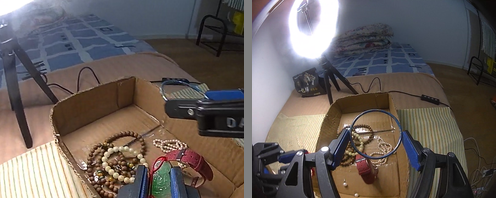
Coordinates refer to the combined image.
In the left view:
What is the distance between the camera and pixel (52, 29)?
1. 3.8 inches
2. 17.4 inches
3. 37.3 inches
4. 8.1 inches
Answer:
3.
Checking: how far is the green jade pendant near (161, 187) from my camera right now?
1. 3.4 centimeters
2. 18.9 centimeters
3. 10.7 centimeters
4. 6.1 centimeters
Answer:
3.
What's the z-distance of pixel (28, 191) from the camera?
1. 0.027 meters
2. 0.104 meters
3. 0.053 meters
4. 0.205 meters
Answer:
4.
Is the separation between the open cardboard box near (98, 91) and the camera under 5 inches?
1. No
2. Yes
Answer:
1.
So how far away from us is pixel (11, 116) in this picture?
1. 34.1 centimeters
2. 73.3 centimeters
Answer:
1.
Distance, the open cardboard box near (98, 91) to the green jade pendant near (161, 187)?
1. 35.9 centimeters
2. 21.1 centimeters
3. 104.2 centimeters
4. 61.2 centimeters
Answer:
2.
